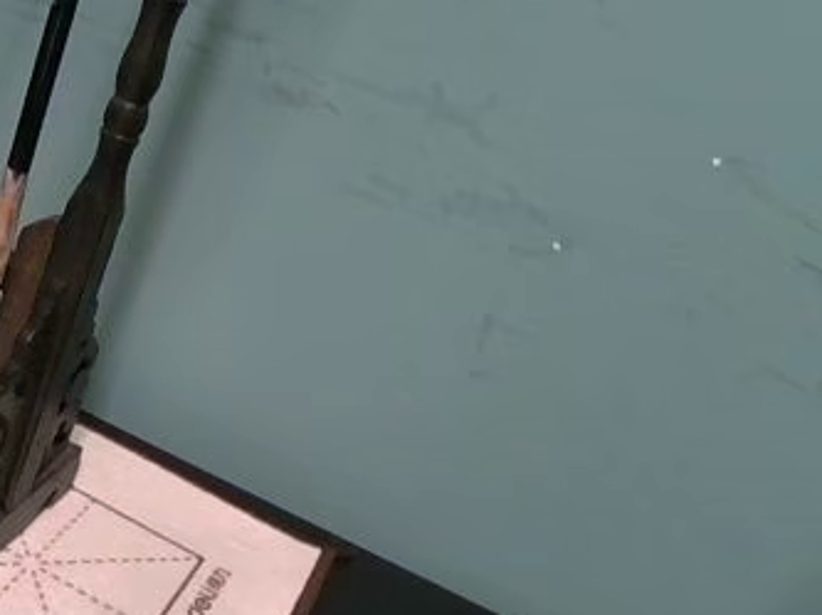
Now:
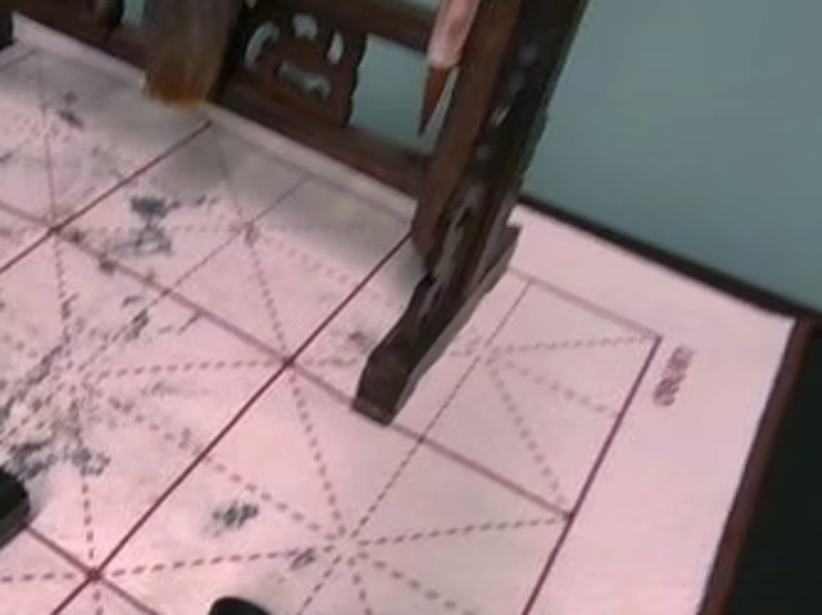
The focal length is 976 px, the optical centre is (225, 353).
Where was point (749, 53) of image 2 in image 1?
[283, 314]
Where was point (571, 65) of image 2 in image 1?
[144, 310]
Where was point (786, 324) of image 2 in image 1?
[315, 551]
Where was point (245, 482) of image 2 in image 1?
out of view
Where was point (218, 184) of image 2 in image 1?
out of view
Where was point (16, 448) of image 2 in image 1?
out of view
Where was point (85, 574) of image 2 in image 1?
out of view
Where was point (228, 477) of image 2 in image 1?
out of view
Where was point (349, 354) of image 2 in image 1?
out of view
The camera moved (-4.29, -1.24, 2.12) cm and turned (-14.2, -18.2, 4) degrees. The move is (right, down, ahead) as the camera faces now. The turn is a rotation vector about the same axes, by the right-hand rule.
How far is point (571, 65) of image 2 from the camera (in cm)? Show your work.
Match in image 1: (144, 310)
Lens distortion: small
With the camera's turn undone = (144, 310) rotated by (14.2, 18.2, -4) degrees = (451, 48)
Disparity in x = 451 − 571 = -120 px
Pixels from centre = 451 − 225 = 226 px
Depth = (focal length × move right − pixels from centre × move ahead) ÷ disparity = (976 × (-4.29) − 226 × 2.12) ÷ (-120) = (-4187.04 − 479.12) ÷ (-120) = -4666.16 ÷ (-120) = 38.9 cm
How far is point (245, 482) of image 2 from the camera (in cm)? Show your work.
Match in image 1: out of view, so can't triangulate
Estimated depth ≈ 28.4 cm
